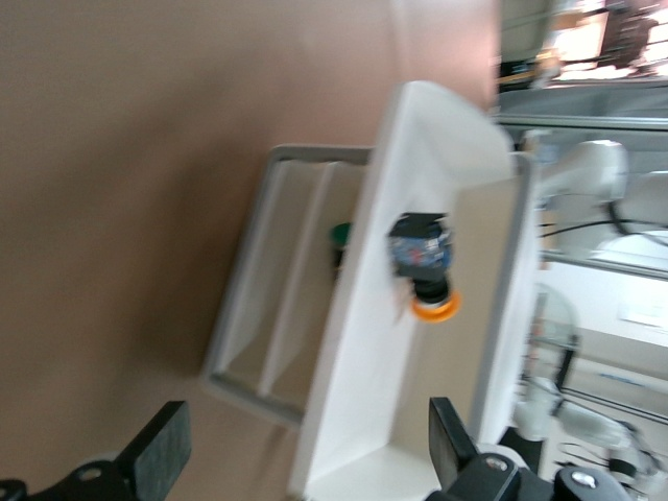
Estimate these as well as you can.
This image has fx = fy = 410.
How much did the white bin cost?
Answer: I can't tell its price from the photo.
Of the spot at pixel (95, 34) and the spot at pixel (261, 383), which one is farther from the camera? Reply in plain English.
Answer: That would be the spot at pixel (261, 383).
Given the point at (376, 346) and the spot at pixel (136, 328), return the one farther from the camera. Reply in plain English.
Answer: The spot at pixel (136, 328) is the more distant one.
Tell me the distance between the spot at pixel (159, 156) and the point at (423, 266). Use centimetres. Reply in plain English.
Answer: Roughly 24.9 centimetres.
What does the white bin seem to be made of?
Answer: Probably plastic
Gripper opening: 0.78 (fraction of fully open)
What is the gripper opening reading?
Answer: 0.78 of fully open
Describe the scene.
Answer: A white open bin holds a small item with a dark, patterned body and an orange ring at one end. Next to it is a grey-rimmed tray with compartments, on a brownish surface. Dark gripper fingers show at the bottom edge, and white robot arms and other equipment are visible on the right.
